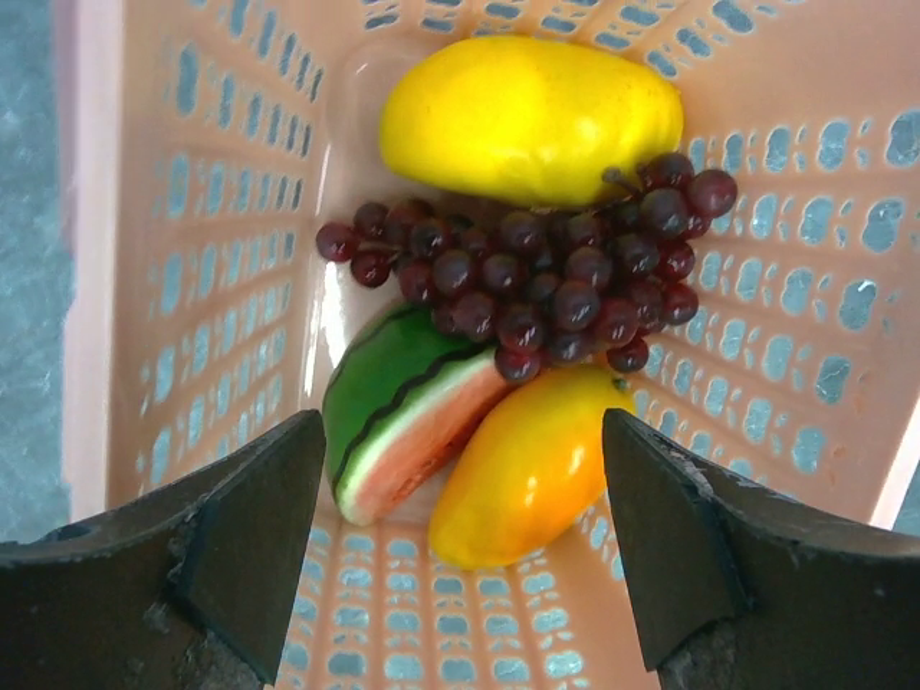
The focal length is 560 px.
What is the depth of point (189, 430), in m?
0.154
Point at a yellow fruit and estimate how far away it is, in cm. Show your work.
Position in the image: (519, 121)
Edge pixels: (389, 100), (676, 145)
Span in pixels = √((676 - 389)² + (145 - 100)²) = 291 px
Real span ≈ 11.3 cm
Depth = focal length × real span / span in pixels = 560 × 11.3 / 291 = 21.7 cm
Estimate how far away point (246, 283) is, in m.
0.188
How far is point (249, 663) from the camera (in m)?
0.096
